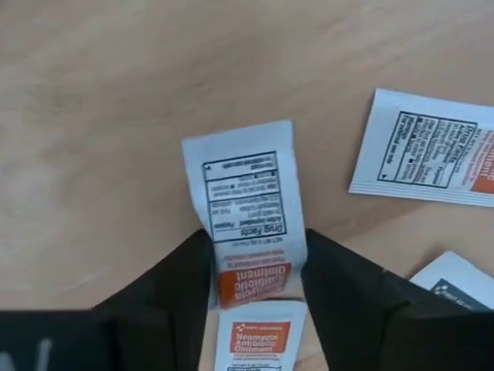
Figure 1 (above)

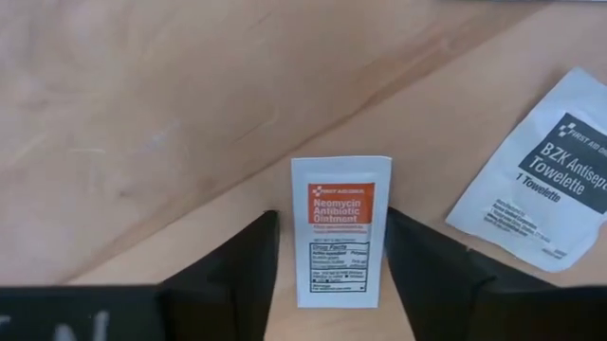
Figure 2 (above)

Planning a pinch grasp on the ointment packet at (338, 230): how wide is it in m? 0.030 metres
